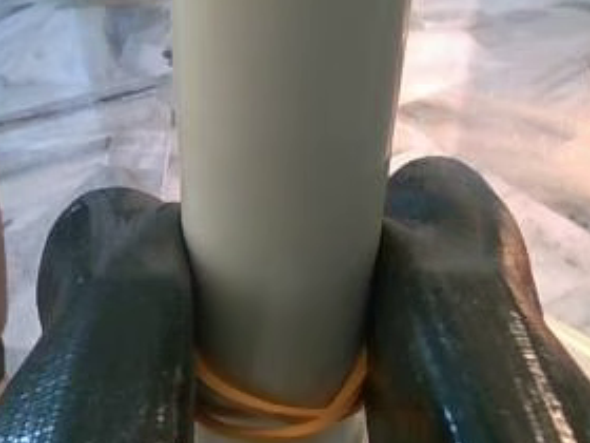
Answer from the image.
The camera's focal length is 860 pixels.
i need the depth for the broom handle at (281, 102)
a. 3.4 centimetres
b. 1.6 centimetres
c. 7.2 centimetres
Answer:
c. 7.2 centimetres
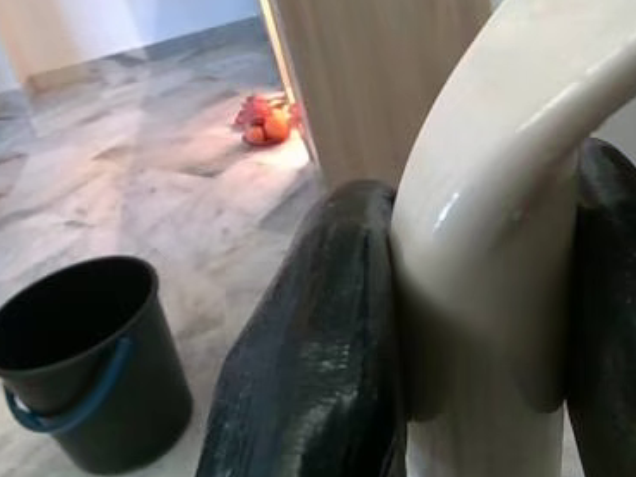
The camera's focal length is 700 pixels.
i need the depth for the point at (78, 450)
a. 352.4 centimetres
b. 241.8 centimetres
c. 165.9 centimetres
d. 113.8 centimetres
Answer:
d. 113.8 centimetres
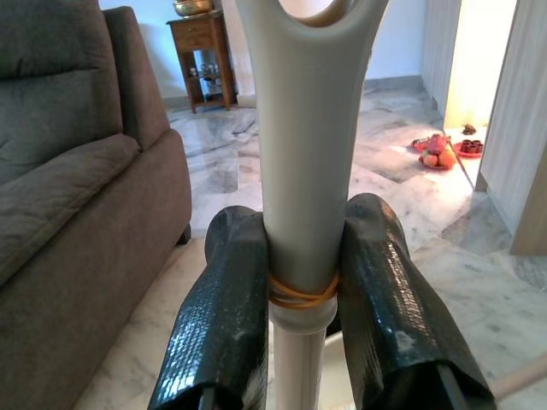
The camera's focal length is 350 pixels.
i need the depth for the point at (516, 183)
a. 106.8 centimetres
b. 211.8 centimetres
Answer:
a. 106.8 centimetres
